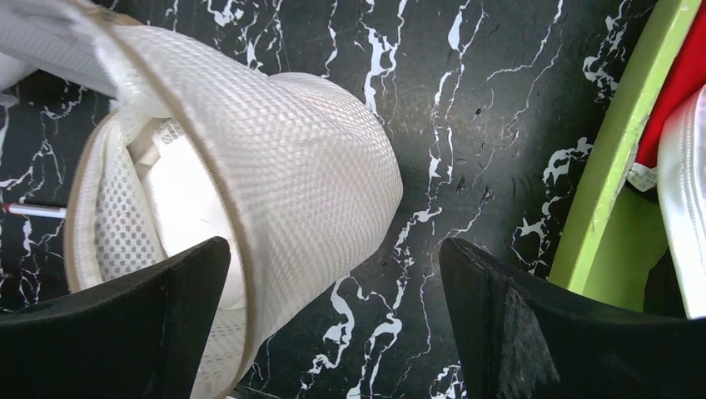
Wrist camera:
> In a straight line, how far is the laundry bag at pixel (287,141) from the fingertips? Roughly is fine. Spell it out.
five centimetres
